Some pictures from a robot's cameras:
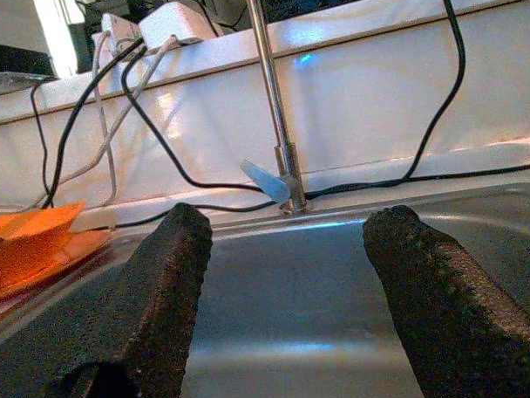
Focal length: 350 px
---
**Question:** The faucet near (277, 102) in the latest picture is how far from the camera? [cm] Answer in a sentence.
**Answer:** It's about 41.0 centimeters away.

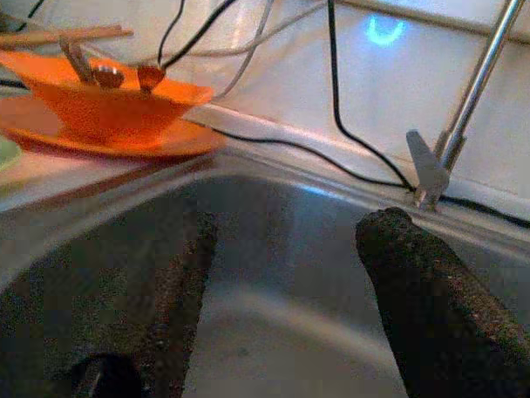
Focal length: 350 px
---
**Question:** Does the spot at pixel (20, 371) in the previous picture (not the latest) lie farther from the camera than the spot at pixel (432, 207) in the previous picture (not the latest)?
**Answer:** nope

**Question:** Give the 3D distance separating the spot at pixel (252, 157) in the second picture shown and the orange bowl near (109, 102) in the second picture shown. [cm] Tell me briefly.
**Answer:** About 17.6 centimeters.

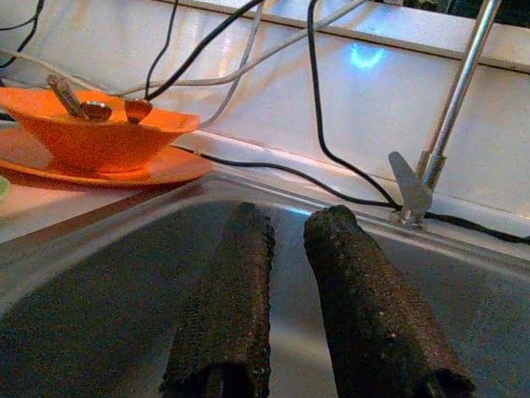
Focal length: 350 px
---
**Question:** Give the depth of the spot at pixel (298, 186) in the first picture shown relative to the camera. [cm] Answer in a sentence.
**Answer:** The depth is 43.7 centimeters.

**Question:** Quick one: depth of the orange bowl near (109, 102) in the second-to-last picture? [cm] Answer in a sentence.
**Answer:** The depth is 28.7 centimeters.

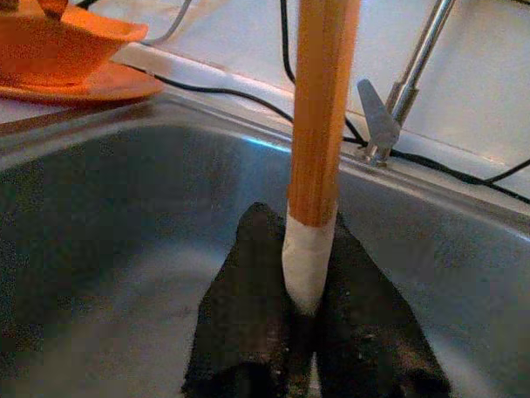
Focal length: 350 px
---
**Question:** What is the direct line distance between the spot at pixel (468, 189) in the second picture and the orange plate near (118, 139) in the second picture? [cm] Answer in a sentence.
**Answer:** That's roughly 40.9 centimeters.

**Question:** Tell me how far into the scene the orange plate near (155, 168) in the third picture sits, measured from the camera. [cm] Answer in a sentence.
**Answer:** The camera is 37.9 centimeters from the orange plate near (155, 168) in the third picture.

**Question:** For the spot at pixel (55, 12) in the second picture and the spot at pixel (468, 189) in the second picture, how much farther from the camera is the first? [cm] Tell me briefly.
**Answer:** Just about 9.3 centimeters.

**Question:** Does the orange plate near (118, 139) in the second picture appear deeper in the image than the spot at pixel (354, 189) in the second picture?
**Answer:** nope

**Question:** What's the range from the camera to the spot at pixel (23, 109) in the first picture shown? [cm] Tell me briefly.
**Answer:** Looks like 52.8 centimeters.

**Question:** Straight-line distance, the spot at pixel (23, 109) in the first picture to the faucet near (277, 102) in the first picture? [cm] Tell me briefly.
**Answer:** 39.8 centimeters or so.

